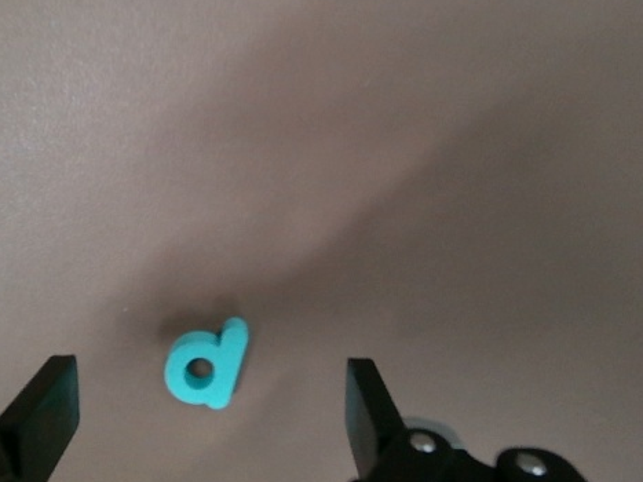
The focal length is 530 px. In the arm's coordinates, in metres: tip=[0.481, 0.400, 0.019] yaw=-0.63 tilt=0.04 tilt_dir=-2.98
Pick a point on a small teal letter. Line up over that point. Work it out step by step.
Small teal letter: at (209, 390)
Spot straight below the gripper: (220, 352)
Error right in the image ≈ -0.004 m
Error up in the image ≈ -0.014 m
Image right, in the arm's axes = (cos(yaw), sin(yaw)) = (cos(-0.63), sin(-0.63)) = (0.808, -0.589)
Image up, in the arm's axes = (-sin(yaw), cos(yaw)) = (0.589, 0.808)
Move = error right × image right + error up × image up = -0.004 × (0.808, -0.589) + (-0.014) × (0.589, 0.808) = (-0.011, -0.009) m
Target = tip + move = (0.481, 0.400) + (-0.011, -0.009) = (0.470, 0.391) m
Distance to move = √((-0.011)² + (-0.009)²) = 0.014 m
Lined up before moving (within 0.02 m)? 0.014 < 0.02, so yes
